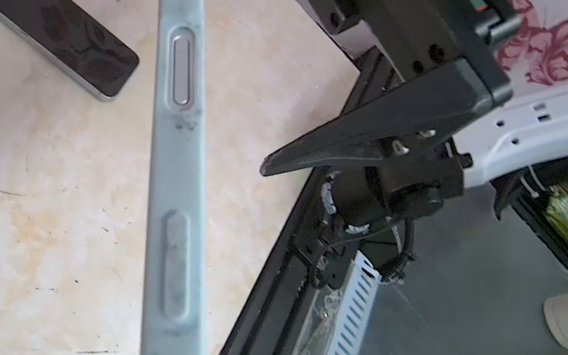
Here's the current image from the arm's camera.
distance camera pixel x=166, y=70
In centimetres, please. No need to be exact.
9 cm
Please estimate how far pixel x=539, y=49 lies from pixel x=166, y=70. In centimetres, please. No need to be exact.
76 cm
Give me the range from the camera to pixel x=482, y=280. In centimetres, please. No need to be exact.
73 cm
